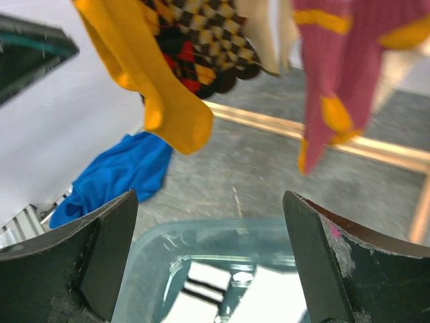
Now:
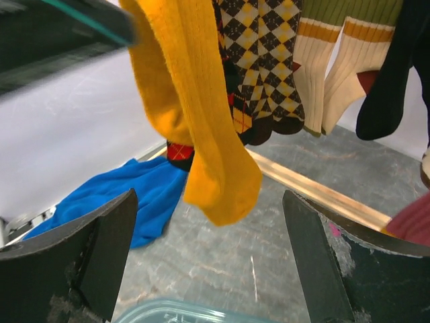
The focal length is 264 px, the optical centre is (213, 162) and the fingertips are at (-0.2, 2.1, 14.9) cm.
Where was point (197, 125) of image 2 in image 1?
[134, 74]
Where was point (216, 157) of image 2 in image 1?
[154, 94]
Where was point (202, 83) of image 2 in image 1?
[136, 46]
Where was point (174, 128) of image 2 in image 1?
[129, 81]
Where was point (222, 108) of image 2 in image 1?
[159, 62]
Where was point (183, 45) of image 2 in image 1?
[110, 24]
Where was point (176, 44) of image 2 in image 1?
[104, 25]
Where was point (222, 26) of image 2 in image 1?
[168, 0]
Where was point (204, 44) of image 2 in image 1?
[131, 20]
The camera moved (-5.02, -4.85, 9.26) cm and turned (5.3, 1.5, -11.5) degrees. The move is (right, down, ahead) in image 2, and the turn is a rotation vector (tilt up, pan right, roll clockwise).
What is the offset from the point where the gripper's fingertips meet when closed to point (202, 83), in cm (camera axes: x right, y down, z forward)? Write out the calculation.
In image 1: (136, 46)
Lens distortion: small
With the camera's turn undone = (136, 46) rotated by (-5.3, -1.5, 11.5) degrees = (153, 60)
Disparity in x = 153 - 202 = -49 px
Pixels from centre = 153 - 213 = -60 px
Depth = (focal length * move right - pixels from centre * move ahead) / disparity = (264 * (-5.02) - (-60) * 9.26) / (-49) = (-1325.28 - (-555.6)) / (-49) = -769.68 / (-49) = 15.7 cm
Right of the camera = (x - centre x) * depth / focal length = (202 - 213) * 15.7 / 264 = -0.7 cm
Down from the camera = (y - centre y) * depth / focal length = (83 - 162) * 15.7 / 264 = -4.7 cm
Offset = (right, down, depth) - fingertips = (-0.7, -4.7, 15.7) - (-0.2, 2.1, 14.9) = (-0.5, -6.8, 0.8) cm
Between the fingers? no
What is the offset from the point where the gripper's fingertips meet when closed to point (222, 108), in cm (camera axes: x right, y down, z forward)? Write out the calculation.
In image 1: (159, 62)
Lens distortion: small
With the camera's turn undone = (159, 62) rotated by (-5.3, -1.5, 11.5) degrees = (172, 79)
Disparity in x = 172 - 222 = -50 px
Pixels from centre = 172 - 213 = -41 px
Depth = (focal length * move right - pixels from centre * move ahead) / disparity = (264 * (-5.02) - (-41) * 9.26) / (-50) = (-1325.28 - (-379.66)) / (-50) = -945.62 / (-50) = 18.9 cm
Right of the camera = (x - centre x) * depth / focal length = (222 - 213) * 18.9 / 264 = 0.6 cm
Down from the camera = (y - centre y) * depth / focal length = (108 - 162) * 18.9 / 264 = -3.9 cm
Offset = (right, down, depth) - fingertips = (0.6, -3.9, 18.9) - (-0.2, 2.1, 14.9) = (0.8, -6.0, 4.0) cm
Between the fingers? no
